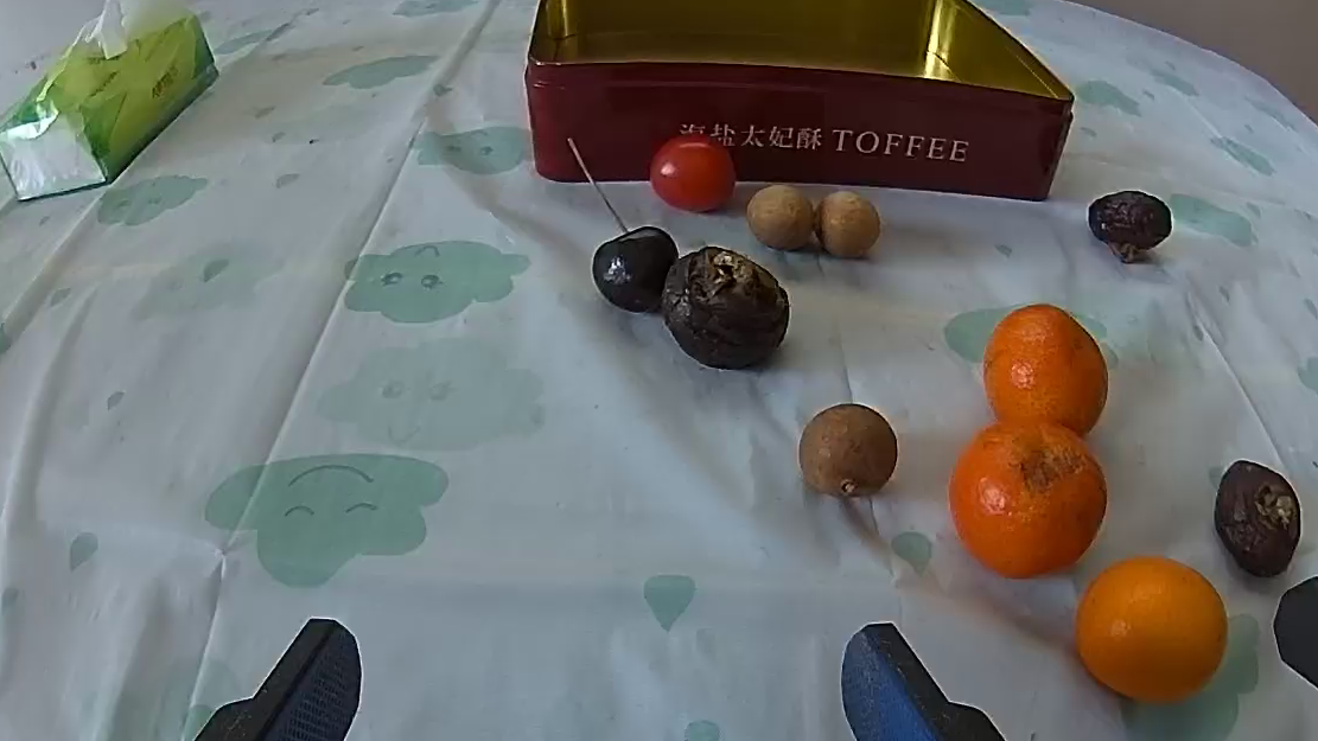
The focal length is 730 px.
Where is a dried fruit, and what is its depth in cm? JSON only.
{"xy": [723, 306], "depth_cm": 19.8}
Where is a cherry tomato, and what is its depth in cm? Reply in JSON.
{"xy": [689, 172], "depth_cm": 25.0}
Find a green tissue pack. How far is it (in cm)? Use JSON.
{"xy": [135, 64], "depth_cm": 33.2}
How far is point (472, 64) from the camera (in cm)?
37.5
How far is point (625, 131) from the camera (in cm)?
26.3
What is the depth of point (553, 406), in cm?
20.8
